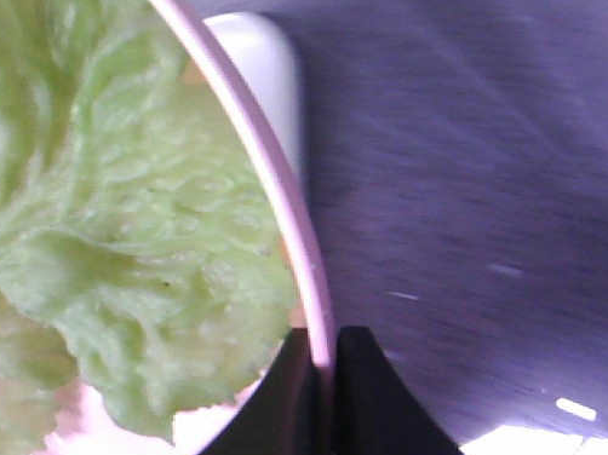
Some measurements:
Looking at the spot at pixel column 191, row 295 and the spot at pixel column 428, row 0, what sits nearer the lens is the spot at pixel column 191, row 295.
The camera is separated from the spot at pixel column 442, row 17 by 0.24 m.
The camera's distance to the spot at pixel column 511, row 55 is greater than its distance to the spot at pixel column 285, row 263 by 0.09 m.
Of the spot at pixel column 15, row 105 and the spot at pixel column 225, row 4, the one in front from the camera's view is the spot at pixel column 15, row 105.
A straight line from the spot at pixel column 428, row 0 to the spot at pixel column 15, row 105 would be 0.17 m long.
